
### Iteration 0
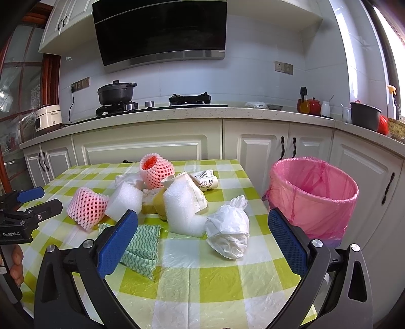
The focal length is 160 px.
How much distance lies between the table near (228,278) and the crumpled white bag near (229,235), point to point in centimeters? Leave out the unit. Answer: 6.6
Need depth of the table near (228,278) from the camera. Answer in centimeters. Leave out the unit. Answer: 17.4
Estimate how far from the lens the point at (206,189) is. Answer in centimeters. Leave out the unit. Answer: 38.4

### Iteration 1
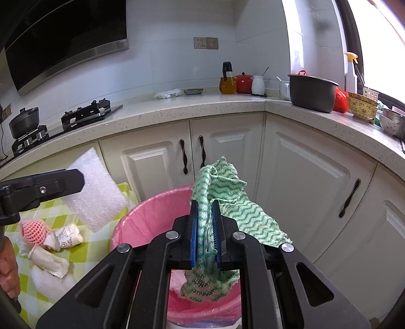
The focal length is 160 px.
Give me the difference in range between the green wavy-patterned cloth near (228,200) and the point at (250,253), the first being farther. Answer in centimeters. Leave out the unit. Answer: 7.0
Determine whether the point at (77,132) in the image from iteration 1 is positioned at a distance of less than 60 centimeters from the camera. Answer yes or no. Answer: yes
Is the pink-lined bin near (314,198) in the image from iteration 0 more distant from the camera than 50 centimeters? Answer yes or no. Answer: no

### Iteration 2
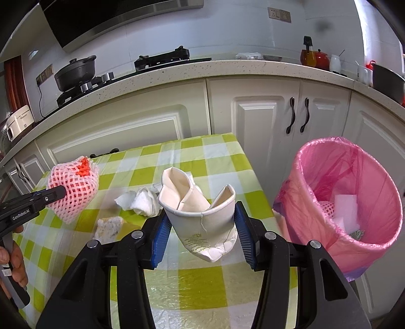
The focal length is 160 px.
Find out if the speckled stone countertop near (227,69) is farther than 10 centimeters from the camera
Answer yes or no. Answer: yes
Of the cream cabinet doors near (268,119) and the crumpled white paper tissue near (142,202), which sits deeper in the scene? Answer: cream cabinet doors
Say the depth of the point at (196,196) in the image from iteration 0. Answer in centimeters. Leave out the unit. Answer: 29.9
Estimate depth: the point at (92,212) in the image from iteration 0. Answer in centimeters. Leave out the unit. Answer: 25.0

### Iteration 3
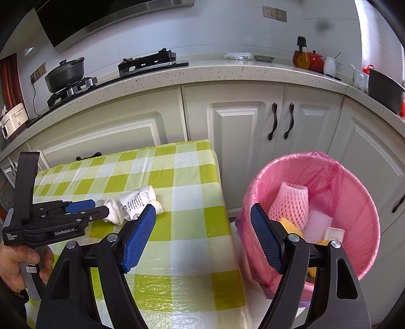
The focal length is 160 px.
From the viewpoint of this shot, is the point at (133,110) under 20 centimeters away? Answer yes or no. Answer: no
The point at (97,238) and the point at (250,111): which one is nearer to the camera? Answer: point at (97,238)
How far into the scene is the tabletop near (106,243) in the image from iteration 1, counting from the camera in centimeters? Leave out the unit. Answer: 26.1
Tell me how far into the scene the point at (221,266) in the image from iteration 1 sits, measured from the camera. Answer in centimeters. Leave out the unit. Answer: 6.6
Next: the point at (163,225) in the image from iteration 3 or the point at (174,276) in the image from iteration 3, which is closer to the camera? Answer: point at (174,276) in the image from iteration 3
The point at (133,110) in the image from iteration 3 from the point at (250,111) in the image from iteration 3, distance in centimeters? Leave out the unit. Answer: 33.1
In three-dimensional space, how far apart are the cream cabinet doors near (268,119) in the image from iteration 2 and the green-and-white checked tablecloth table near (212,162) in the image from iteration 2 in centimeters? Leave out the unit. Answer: 25.2
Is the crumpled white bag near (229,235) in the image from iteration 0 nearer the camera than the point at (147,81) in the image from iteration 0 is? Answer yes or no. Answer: yes
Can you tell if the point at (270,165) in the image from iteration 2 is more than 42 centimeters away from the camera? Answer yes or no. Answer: yes
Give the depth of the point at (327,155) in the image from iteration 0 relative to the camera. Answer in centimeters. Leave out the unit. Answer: 63.6
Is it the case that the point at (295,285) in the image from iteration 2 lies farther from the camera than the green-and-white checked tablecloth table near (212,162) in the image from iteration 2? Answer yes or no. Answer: no
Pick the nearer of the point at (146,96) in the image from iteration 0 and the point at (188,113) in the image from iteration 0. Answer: point at (188,113) in the image from iteration 0
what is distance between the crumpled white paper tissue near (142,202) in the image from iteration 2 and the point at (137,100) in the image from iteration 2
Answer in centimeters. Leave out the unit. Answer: 29.1
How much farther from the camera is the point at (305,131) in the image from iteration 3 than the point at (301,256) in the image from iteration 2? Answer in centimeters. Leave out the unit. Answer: 41.1
